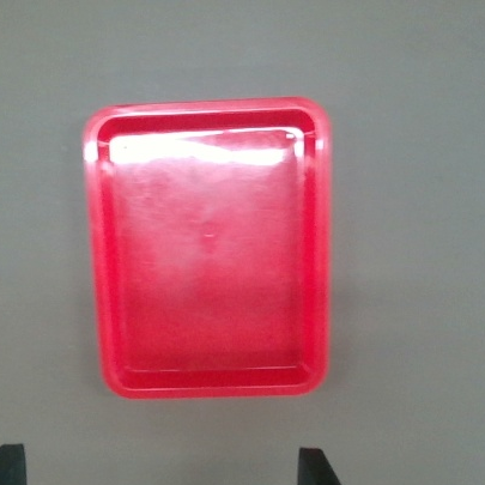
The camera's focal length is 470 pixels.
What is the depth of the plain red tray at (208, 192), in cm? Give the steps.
True size: about 33.3 cm
Edges: (206, 102), (214, 395)
Apparent size = sqrt((214 - 206)^2 + (395 - 102)^2) = 293 px
Distance from the camera = focal length * true size / apparent size = 470 * 33.3 / 293 = 53.4 cm
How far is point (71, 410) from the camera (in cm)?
59.1
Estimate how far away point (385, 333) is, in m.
0.559
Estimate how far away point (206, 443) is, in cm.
59.3
